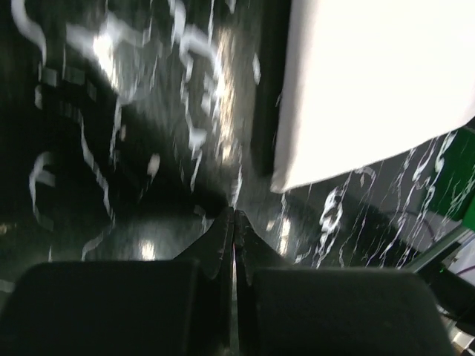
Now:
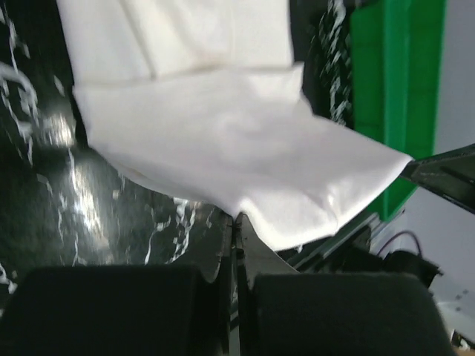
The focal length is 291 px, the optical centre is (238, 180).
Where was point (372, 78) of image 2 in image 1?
out of view
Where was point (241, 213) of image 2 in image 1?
moved
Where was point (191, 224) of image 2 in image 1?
[326, 254]
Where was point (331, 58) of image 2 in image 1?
out of view
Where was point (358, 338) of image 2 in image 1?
on the gripper
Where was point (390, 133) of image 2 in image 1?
out of view
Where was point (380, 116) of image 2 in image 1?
out of view
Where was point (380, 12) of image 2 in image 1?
out of view
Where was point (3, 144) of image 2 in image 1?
[165, 163]
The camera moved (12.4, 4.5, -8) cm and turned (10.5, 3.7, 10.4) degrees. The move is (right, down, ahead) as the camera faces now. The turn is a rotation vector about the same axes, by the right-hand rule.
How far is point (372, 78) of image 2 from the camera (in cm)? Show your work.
In image 1: out of view, so can't triangulate
Depth by eye: about 43.9 cm
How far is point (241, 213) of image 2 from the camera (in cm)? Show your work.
In image 1: it moved, so can't triangulate
Depth by eye: about 13.9 cm
